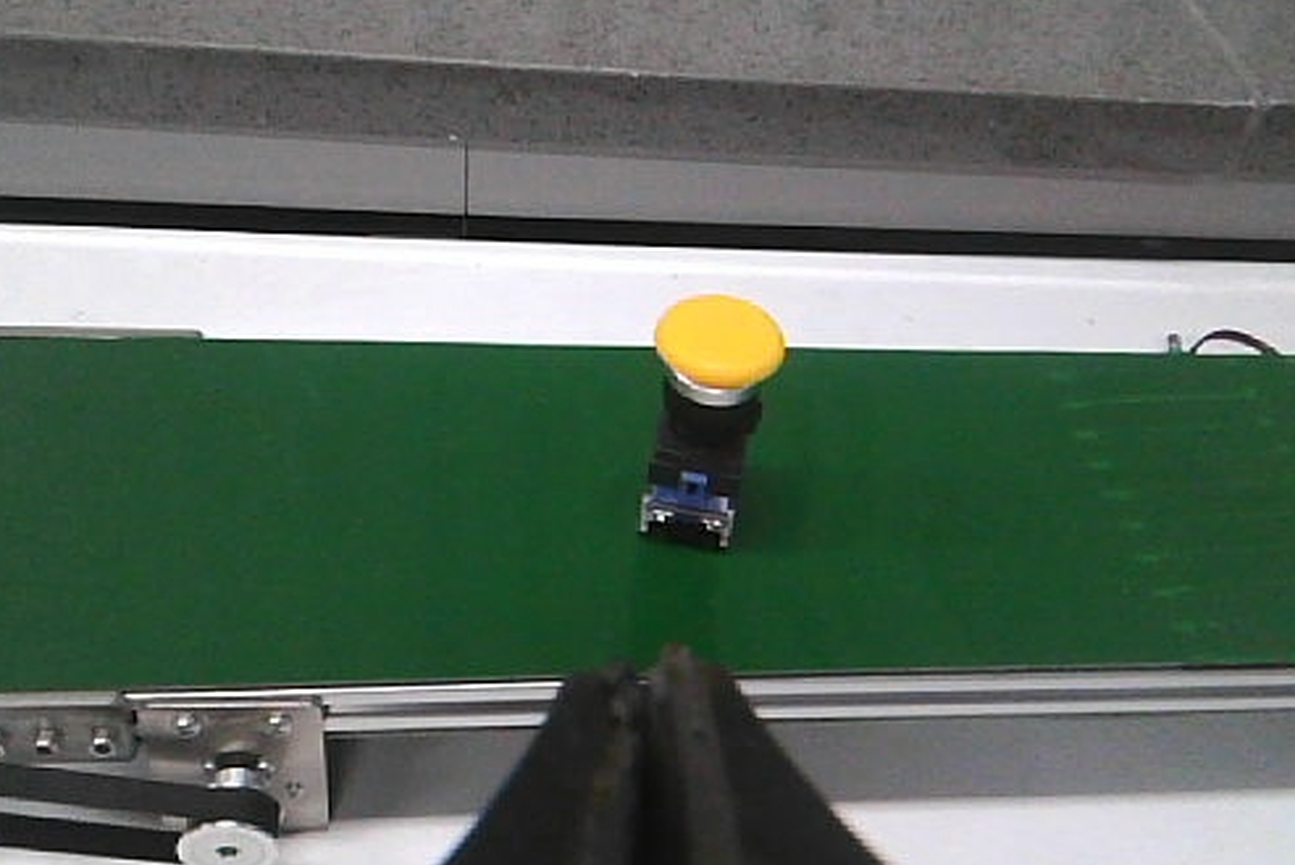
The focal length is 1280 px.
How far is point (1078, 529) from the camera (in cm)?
43.3
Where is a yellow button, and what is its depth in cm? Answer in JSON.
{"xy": [721, 343], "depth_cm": 36.3}
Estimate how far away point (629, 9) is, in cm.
61.6
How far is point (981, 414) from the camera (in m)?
0.470
